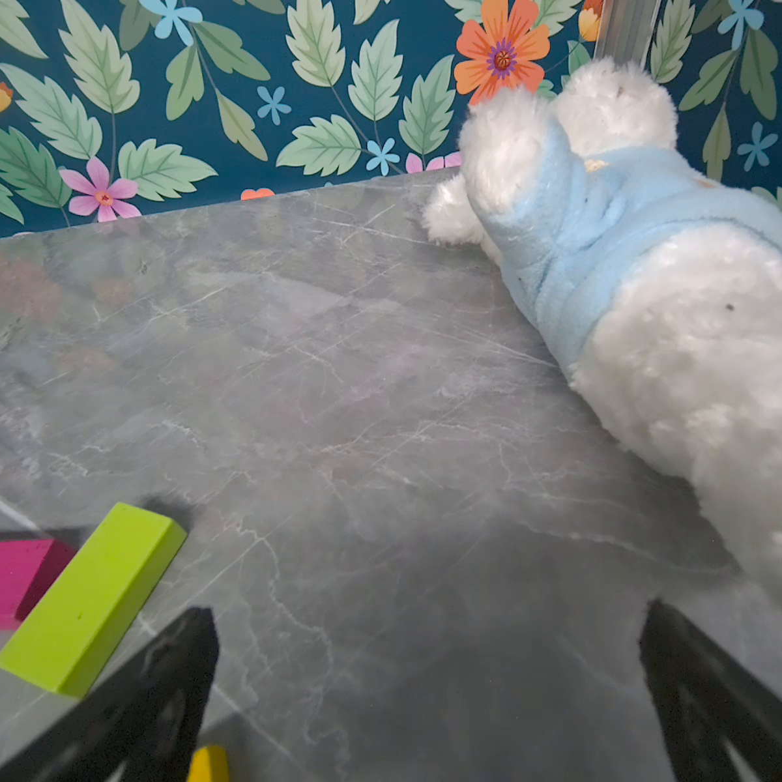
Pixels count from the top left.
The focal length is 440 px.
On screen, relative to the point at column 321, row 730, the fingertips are higher.
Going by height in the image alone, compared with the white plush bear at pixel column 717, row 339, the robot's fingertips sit lower.
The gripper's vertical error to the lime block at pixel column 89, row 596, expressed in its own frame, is 5 cm down.
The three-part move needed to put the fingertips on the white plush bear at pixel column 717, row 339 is 8 cm right, 4 cm up and 5 cm forward.
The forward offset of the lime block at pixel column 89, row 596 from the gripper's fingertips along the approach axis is 5 cm.
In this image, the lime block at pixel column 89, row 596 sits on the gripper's left.
